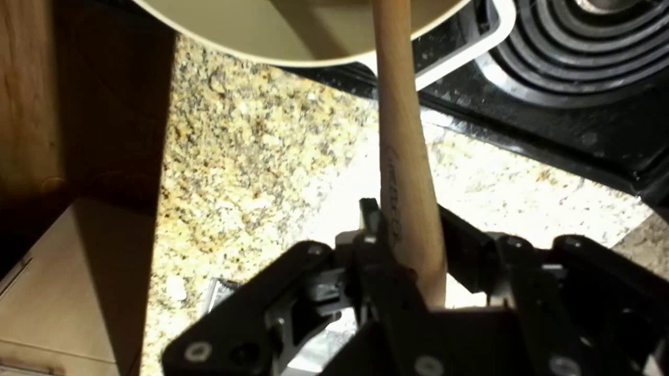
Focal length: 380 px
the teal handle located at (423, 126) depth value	Not visible.
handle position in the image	(402, 140)
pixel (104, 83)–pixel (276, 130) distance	116.9 cm.
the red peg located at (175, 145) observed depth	Not in the image.
